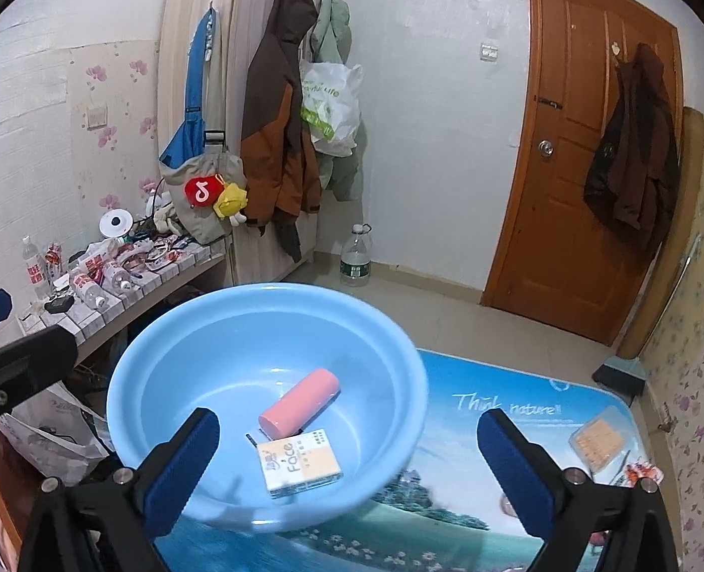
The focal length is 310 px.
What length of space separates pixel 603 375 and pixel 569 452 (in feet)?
4.20

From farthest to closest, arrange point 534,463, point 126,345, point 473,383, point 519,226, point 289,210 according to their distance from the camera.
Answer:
point 519,226, point 289,210, point 126,345, point 473,383, point 534,463

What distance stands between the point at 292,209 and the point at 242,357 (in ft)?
2.82

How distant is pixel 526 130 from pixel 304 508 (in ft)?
5.17

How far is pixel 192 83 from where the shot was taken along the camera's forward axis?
30.50 inches

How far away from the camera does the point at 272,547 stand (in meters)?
0.17

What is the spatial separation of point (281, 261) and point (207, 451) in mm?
1442

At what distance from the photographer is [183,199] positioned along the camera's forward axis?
0.90m

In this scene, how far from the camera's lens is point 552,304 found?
1.44 meters

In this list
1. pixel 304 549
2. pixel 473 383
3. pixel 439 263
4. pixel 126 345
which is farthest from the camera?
pixel 439 263

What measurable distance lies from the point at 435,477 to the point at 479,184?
1428mm

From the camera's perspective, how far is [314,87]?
3.236 feet

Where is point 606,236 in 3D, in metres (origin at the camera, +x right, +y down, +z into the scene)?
(1.301, -0.298, 1.162)

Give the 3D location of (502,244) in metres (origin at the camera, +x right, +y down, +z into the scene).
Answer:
(0.767, -0.230, 1.436)

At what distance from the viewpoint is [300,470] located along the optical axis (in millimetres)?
216

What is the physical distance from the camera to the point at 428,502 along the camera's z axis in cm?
21.5

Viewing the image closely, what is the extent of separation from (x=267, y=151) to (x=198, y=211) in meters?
0.30

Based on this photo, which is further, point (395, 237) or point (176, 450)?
point (395, 237)

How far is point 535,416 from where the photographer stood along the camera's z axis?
30.5cm

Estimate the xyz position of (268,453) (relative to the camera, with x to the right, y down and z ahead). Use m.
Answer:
(-0.072, 0.141, 0.227)

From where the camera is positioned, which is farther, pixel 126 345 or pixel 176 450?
pixel 126 345

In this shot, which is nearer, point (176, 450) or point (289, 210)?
point (176, 450)

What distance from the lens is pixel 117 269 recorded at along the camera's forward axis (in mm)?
709
